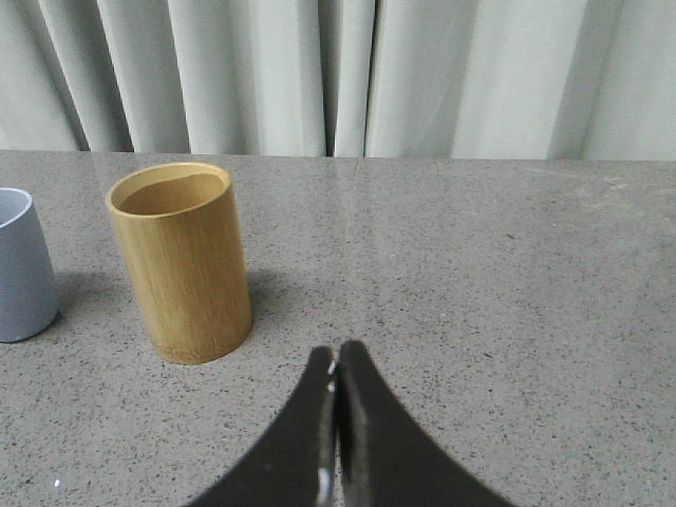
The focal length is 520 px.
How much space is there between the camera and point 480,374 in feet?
1.22

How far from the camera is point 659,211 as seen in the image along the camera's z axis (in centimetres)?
55.6

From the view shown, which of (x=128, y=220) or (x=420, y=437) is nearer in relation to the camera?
(x=420, y=437)

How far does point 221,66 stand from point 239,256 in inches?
15.42

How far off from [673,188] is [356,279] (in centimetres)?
39.9

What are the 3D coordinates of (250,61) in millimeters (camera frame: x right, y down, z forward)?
(-108, -231, 672)

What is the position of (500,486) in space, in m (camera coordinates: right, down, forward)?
(0.095, 0.141, 0.302)

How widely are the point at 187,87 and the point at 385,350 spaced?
0.46 m

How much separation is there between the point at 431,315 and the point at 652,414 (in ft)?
0.53

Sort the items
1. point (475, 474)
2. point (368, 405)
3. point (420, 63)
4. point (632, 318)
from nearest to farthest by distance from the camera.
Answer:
point (368, 405) < point (475, 474) < point (632, 318) < point (420, 63)

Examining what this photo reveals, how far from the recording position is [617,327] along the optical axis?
0.41 m

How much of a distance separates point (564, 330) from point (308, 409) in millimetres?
375

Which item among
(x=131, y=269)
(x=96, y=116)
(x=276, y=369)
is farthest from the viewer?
(x=96, y=116)

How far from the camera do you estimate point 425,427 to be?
13.27 inches

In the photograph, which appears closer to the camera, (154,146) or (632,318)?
(632,318)

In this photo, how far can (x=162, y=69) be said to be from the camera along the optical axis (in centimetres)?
69.8

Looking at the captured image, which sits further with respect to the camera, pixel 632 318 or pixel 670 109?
pixel 670 109

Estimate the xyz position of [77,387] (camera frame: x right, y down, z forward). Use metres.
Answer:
(-0.183, 0.104, 0.373)

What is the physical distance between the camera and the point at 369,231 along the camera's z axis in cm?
53.8

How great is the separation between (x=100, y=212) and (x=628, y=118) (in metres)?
0.65

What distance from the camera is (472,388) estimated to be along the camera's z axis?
14.26 inches

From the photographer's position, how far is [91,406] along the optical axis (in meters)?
0.36

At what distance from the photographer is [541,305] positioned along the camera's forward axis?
43.3 centimetres
